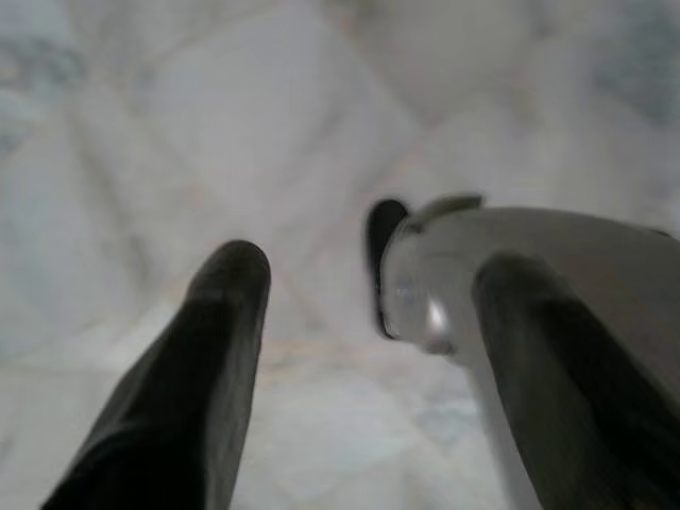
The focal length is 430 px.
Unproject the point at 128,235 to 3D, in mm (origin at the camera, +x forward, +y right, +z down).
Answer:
(641, -332, -25)

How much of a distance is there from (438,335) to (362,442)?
485 millimetres

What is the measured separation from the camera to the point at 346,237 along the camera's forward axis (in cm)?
62.0

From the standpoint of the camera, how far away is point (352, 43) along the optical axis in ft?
1.946

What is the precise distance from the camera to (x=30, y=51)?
0.632 metres

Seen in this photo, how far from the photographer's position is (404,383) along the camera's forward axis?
642 mm

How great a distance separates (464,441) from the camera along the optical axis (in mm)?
648

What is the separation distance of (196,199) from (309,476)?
45.7cm

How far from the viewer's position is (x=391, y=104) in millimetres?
597

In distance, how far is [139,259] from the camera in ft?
2.109

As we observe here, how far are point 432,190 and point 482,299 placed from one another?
52.1cm

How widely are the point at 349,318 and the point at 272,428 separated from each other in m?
0.213

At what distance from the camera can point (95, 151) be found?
634 millimetres

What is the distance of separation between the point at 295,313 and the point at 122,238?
0.934ft

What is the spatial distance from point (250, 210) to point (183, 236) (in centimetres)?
10.8

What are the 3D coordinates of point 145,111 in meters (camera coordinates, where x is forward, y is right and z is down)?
(0.622, -0.298, -0.204)

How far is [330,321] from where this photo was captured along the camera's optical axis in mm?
636

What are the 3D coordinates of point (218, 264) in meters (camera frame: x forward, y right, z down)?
(0.094, -0.029, 0.003)
